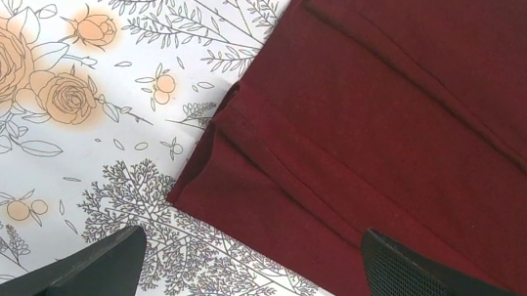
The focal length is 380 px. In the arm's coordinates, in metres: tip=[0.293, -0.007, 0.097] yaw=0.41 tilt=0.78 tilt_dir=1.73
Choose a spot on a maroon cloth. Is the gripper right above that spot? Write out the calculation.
Maroon cloth: at (401, 108)
Going straight down, the gripper lands at: (220, 205)
Offset right in the picture ~ 0.115 m
Offset up in the picture ~ 0.058 m
Picture right, in the arm's axes = (cos(yaw), sin(yaw)) = (cos(0.41), sin(0.41)) = (0.917, 0.399)
Picture up, in the arm's axes = (-sin(yaw), cos(yaw)) = (-0.399, 0.917)
Move = offset right * picture right + offset up * picture up = 0.115 * (0.917, 0.399) + 0.058 * (-0.399, 0.917) = (0.082, 0.099) m
Goal = tip + move = (0.293, -0.007) + (0.082, 0.099) = (0.375, 0.092) m
Length of the move = sqrt(0.082**2 + 0.099**2) = 0.129 m
Lined up (within 0.02 m)? 0.129 >= 0.02, so no
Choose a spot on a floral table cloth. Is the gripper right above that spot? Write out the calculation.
Floral table cloth: at (95, 63)
Going straight down, the gripper lands at: (220, 205)
Offset right in the picture ~ -0.066 m
Offset up in the picture ~ 0.079 m
Picture right, in the arm's axes = (cos(yaw), sin(yaw)) = (cos(0.41), sin(0.41)) = (0.917, 0.399)
Picture up, in the arm's axes = (-sin(yaw), cos(yaw)) = (-0.399, 0.917)
Move = offset right * picture right + offset up * picture up = -0.066 * (0.917, 0.399) + 0.079 * (-0.399, 0.917) = (-0.092, 0.046) m
Goal = tip + move = (0.293, -0.007) + (-0.092, 0.046) = (0.201, 0.039) m
Length of the move = sqrt((-0.092)**2 + 0.046**2) = 0.103 m
Lined up (within 0.02 m)? 0.103 >= 0.02, so no
